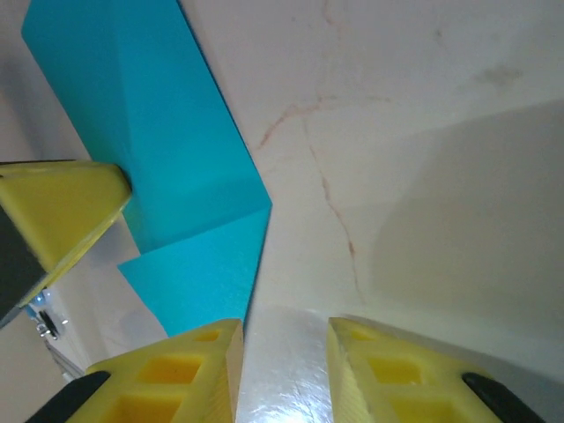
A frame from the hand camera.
Is pixel (210, 239) further away from the camera than pixel (329, 40)?
=> yes
Does pixel (77, 366) appear deeper in the image than pixel (465, 177)?
=> yes
Is distance camera to pixel (480, 318) smaller than 0.11 meters?
=> yes
Does the gap between the lens and pixel (97, 200) exceed 0.3 meters?
=> no
Range to pixel (367, 241)?
=> approx. 0.080 meters
